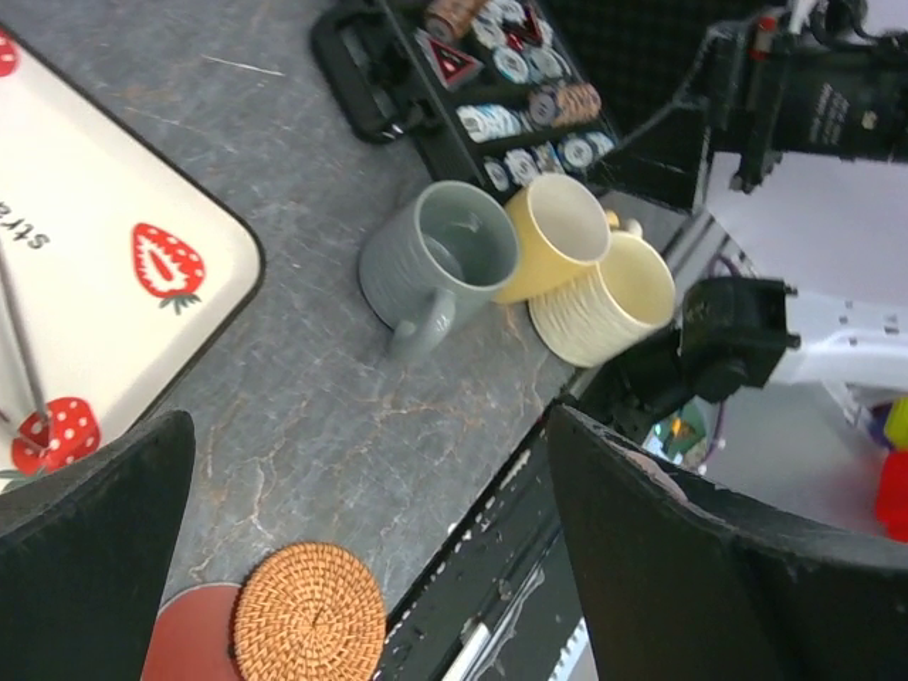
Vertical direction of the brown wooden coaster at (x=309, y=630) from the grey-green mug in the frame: down
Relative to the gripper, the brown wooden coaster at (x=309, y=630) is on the left.
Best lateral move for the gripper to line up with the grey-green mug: right.
